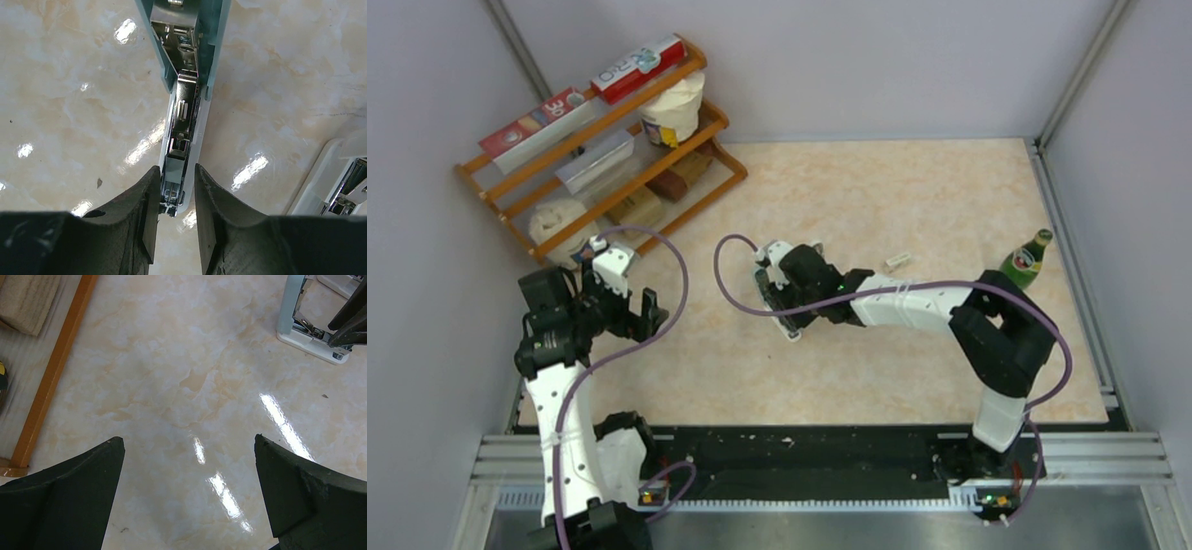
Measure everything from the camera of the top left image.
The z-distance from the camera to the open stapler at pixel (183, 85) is 0.125m.
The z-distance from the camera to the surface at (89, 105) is 0.181m.
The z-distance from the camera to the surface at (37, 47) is 0.177m.
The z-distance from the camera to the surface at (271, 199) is 0.177m.
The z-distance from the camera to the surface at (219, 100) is 0.168m.
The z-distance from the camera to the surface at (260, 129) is 0.168m.
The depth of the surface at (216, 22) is 0.079m.
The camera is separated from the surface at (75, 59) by 0.175m.
